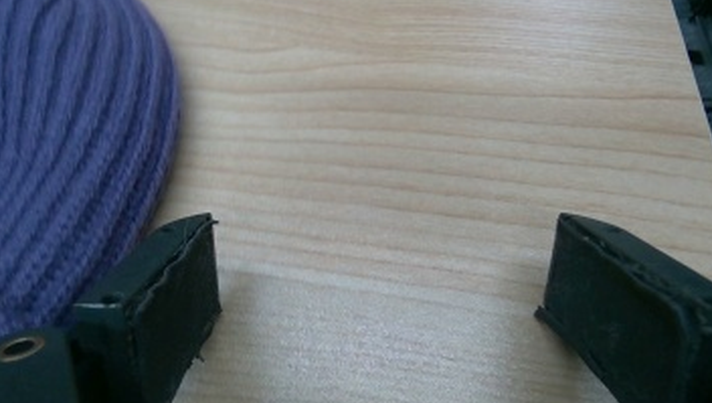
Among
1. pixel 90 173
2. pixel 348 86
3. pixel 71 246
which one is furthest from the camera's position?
pixel 348 86

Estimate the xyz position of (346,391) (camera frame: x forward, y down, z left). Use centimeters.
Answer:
(9.2, 4.0, 0.2)

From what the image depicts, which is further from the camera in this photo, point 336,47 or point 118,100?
point 336,47

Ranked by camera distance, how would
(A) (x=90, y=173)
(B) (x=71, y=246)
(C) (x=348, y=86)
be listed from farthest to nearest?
(C) (x=348, y=86) > (A) (x=90, y=173) > (B) (x=71, y=246)

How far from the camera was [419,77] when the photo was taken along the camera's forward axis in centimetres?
13.8

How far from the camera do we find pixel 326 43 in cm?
14.7

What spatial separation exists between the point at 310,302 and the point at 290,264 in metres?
0.011

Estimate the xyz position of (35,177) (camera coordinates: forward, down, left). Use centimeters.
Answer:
(10.0, -0.6, 7.5)

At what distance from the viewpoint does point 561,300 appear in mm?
83

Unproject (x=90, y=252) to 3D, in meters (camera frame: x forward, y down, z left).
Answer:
(0.091, 0.011, 0.057)

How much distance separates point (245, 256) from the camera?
0.108 m

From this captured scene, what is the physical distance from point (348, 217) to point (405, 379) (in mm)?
41

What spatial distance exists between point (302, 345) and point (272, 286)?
1.6 cm

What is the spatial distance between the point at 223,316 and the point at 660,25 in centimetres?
16.5

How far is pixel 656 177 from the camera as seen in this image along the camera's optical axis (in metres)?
0.119

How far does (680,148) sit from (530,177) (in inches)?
1.74

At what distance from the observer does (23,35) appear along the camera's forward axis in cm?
13.6

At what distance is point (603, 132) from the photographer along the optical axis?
0.127 m

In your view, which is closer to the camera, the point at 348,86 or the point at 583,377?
the point at 583,377

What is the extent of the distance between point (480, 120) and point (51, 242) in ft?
0.371

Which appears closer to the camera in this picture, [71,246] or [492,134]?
[71,246]

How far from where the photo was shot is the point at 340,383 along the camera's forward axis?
93 mm

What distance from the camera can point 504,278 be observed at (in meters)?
0.105
